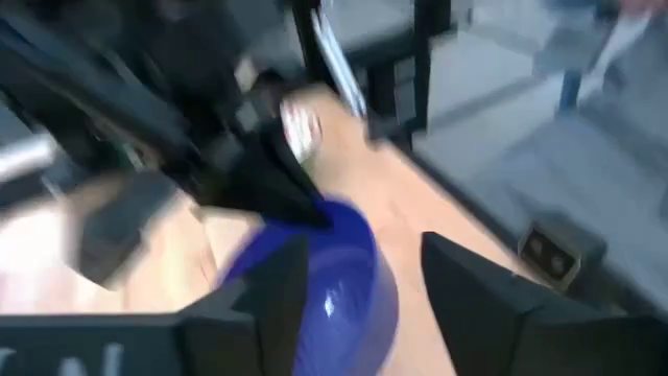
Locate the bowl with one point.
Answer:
(350, 277)

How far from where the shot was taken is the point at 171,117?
0.17m

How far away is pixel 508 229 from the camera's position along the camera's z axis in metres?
0.32

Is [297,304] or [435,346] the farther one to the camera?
[435,346]

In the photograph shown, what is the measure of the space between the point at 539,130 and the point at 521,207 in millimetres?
183

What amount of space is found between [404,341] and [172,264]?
0.817 feet

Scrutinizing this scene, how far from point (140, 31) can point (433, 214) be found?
0.29 metres

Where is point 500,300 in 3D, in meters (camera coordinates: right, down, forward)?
(0.031, 0.020, 0.063)

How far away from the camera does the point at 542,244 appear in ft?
0.84

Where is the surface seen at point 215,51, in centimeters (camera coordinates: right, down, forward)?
(-5.4, -6.2, 15.0)

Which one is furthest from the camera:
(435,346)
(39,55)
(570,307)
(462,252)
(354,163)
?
(354,163)

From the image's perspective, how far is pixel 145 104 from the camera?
16.1 centimetres

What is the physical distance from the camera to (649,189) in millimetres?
492

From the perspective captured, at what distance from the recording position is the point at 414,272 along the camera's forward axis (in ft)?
1.01

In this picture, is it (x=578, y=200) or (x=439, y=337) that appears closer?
(x=439, y=337)

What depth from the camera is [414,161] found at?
414mm

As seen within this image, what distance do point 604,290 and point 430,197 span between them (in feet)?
0.56

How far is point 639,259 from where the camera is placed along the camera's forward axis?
44.9 cm
